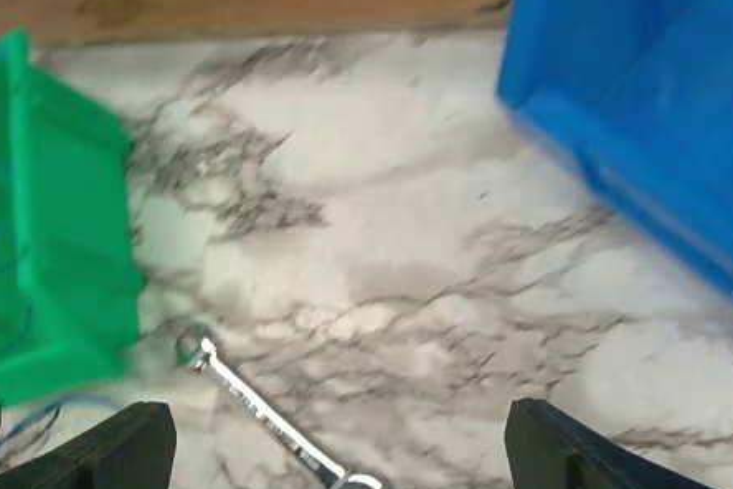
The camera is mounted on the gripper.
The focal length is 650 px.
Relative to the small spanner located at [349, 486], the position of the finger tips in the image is higher.
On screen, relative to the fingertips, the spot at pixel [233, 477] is lower.
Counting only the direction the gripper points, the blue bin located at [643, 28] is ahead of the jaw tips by 17.3 cm.
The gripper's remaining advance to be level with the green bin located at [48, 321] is 12.3 cm.
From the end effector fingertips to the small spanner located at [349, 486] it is 16.0 cm.
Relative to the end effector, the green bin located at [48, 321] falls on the left.
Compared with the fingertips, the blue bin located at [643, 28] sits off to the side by 11.7 cm right.
